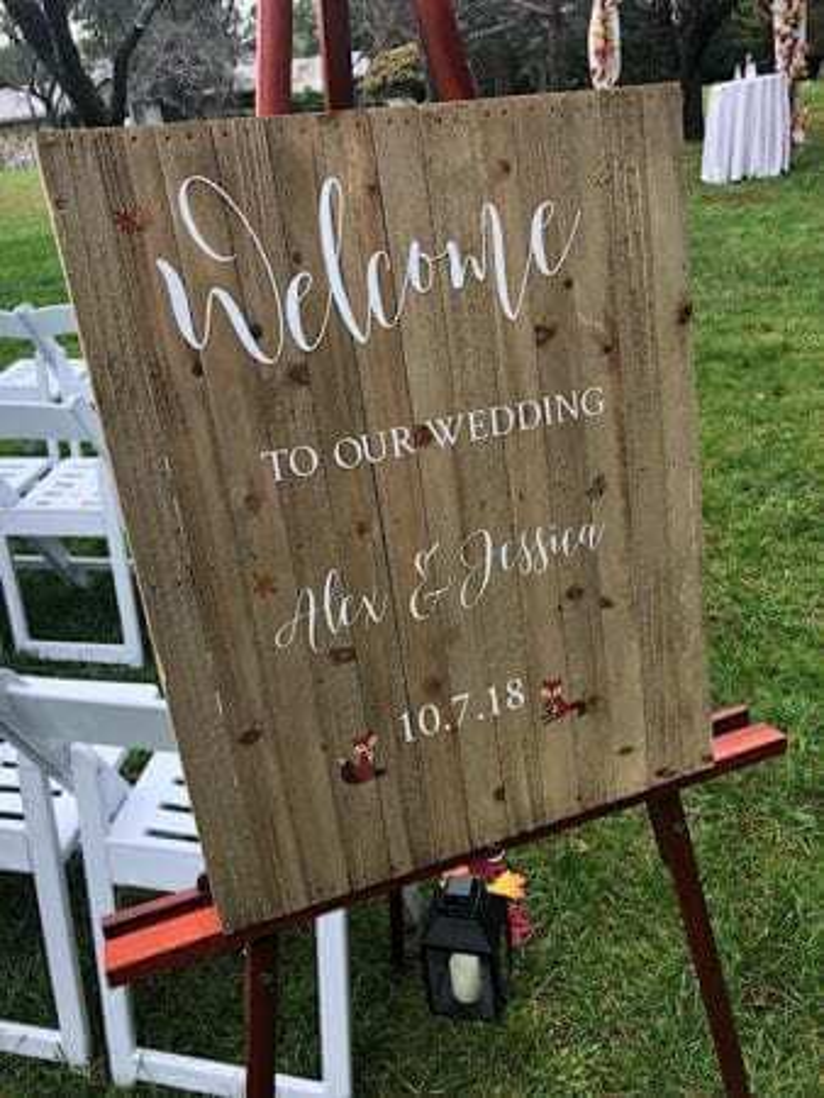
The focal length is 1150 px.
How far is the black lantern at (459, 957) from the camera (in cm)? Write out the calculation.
Opposite edges: (464, 875), (464, 1019)
True size ≈ 24.7 cm
Size in pixels = 1019 - 875 = 144 px
Distance from the camera = focal length * true size / size in pixels = 1150 * 24.7 / 144 = 197.3 cm
